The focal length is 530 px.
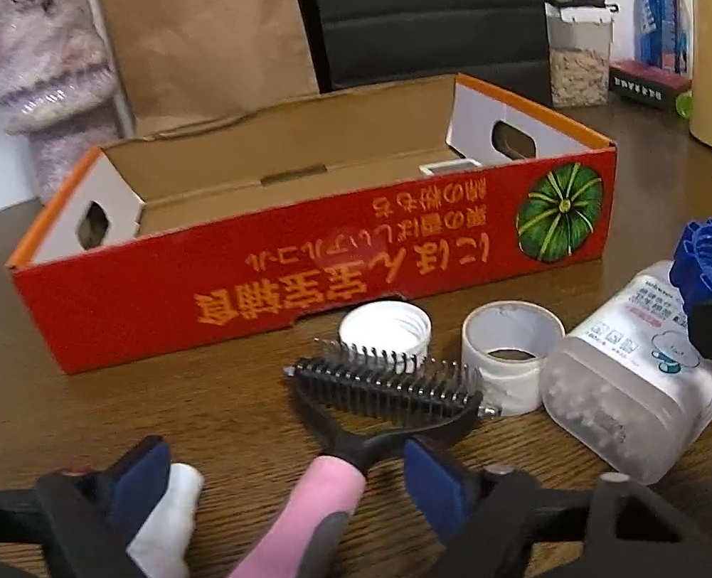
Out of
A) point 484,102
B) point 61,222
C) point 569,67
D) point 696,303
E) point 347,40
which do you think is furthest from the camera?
point 569,67

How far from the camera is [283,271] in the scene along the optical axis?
0.829 ft

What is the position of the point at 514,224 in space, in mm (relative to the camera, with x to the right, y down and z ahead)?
(84, -34, 270)

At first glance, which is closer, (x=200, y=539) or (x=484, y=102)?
(x=200, y=539)

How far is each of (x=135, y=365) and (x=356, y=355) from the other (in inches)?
4.79

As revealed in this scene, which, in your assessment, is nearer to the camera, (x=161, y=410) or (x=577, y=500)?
(x=577, y=500)

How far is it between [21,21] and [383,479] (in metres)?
0.493

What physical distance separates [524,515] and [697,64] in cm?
56.5

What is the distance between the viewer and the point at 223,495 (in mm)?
187

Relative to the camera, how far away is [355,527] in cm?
17.2

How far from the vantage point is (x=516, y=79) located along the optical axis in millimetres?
538

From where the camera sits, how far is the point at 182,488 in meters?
0.167

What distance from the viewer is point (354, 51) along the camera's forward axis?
49.1 cm

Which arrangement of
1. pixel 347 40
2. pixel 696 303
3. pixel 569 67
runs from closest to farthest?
pixel 696 303 → pixel 347 40 → pixel 569 67

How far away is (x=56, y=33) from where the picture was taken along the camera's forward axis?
403 millimetres

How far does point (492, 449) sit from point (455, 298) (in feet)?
0.336

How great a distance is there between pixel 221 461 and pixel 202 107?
0.429m

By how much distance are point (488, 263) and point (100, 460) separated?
21.7 cm

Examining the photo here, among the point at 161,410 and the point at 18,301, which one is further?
the point at 18,301

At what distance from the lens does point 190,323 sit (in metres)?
0.256

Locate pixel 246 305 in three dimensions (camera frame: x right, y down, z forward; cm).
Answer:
(-5.4, 0.8, 25.8)

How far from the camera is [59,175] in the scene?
47.8 cm

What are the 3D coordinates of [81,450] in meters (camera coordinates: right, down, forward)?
(-0.124, 0.074, 0.210)
